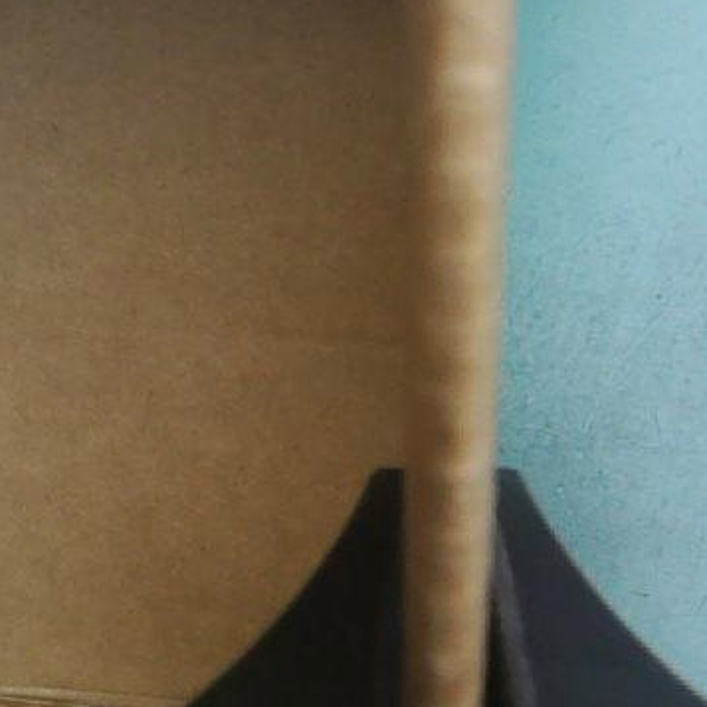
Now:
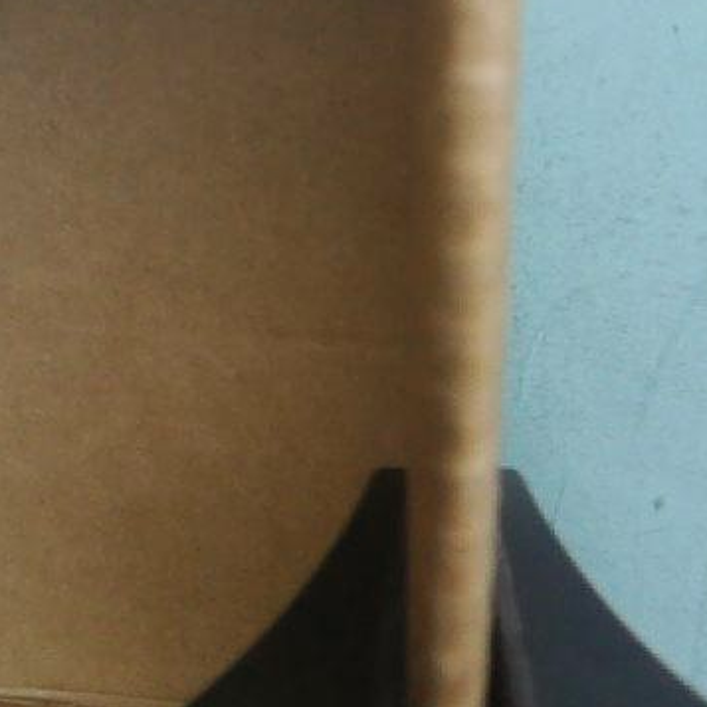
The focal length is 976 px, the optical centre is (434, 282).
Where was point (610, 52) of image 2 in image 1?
out of view
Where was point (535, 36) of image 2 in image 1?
out of view
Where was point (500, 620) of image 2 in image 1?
on the gripper
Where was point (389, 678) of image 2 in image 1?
on the gripper
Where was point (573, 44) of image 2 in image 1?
out of view
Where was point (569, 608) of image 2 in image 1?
on the gripper
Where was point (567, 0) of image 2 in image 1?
out of view
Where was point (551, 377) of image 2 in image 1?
out of view
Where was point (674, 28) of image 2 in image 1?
out of view
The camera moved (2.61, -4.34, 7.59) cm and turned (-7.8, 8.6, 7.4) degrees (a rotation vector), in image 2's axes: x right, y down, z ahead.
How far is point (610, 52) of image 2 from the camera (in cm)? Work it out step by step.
In image 1: out of view, so can't triangulate
Depth by eye: about 36.1 cm
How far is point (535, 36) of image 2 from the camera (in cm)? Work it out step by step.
In image 1: out of view, so can't triangulate
Depth by eye: about 36.3 cm
